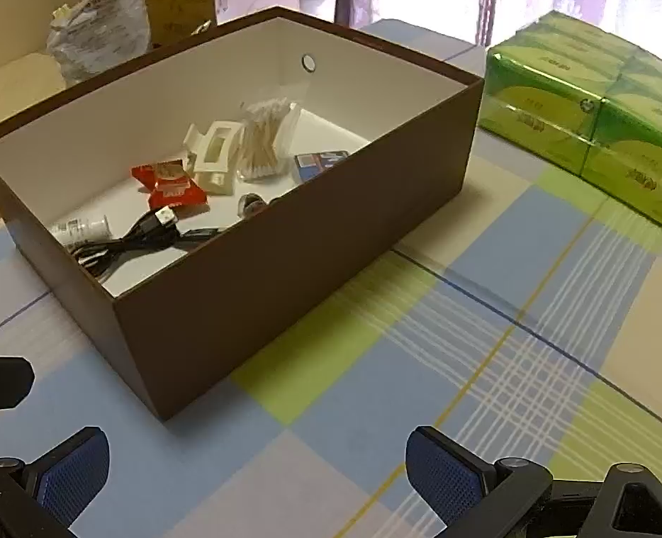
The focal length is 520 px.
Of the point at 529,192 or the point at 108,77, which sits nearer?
the point at 108,77

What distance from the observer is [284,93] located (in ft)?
1.864

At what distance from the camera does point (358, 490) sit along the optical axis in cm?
28.3

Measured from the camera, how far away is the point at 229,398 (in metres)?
0.322

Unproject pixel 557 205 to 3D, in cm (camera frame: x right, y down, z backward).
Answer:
(22.0, -6.2, -47.5)

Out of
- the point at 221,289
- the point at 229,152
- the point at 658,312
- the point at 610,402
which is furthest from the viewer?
the point at 229,152

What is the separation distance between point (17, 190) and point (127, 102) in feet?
0.412

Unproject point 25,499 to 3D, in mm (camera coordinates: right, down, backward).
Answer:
(-46, 36, -66)

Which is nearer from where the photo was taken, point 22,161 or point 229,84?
point 22,161

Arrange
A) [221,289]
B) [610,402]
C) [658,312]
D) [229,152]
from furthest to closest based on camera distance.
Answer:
[229,152], [658,312], [610,402], [221,289]

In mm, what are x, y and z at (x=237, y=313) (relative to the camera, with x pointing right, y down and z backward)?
(-54, 26, -303)

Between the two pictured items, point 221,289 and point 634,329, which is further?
point 634,329

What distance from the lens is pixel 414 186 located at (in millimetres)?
394

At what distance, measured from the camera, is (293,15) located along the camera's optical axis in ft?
1.630

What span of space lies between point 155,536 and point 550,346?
295 millimetres

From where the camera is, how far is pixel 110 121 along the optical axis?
424 millimetres

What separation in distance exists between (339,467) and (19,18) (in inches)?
68.18

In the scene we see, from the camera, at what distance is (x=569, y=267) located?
1.375ft

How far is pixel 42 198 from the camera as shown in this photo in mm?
403

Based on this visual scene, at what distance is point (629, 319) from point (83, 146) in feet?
1.582

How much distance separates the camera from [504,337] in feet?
1.206

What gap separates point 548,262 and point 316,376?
225 millimetres

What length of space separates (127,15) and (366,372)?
1.086m
